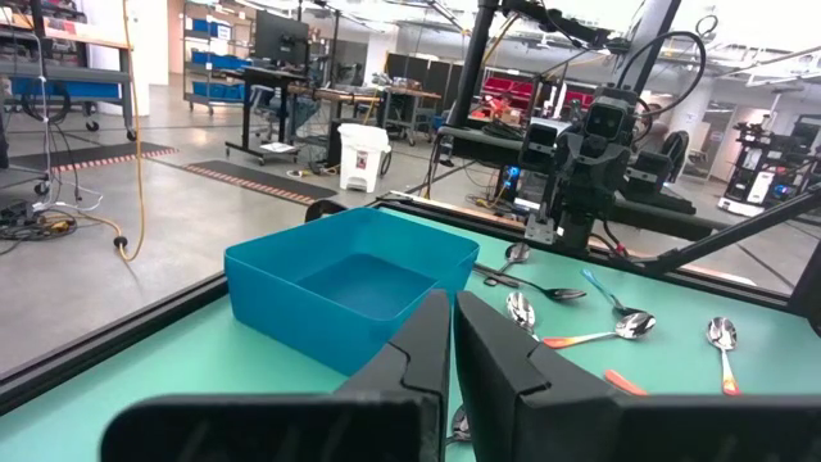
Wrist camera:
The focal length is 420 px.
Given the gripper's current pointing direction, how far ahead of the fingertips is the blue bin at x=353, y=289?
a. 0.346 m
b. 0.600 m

a.

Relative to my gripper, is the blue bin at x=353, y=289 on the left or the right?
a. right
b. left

b.

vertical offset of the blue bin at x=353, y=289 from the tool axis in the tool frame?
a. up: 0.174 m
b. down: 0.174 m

b.

